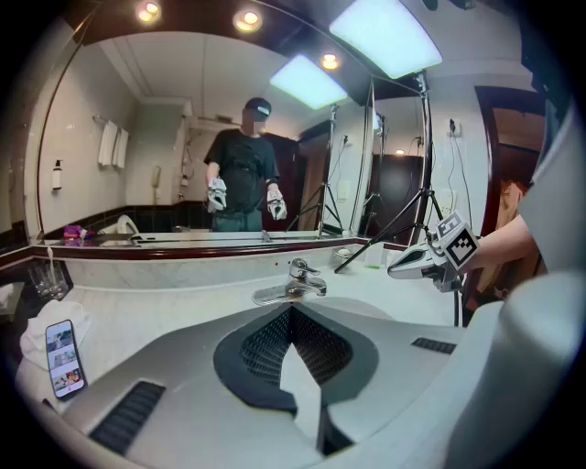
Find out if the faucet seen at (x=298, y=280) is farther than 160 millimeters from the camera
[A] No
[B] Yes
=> B
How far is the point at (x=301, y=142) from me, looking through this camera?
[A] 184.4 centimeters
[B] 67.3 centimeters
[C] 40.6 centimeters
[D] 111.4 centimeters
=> A
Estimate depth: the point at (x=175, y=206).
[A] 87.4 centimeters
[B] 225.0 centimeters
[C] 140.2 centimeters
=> C
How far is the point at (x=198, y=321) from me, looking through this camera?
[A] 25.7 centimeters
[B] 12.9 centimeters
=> A
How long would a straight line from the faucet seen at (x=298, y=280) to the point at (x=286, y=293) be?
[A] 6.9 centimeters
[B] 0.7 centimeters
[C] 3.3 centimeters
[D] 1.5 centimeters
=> A
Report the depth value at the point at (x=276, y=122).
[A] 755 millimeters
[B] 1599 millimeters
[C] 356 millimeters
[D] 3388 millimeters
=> B
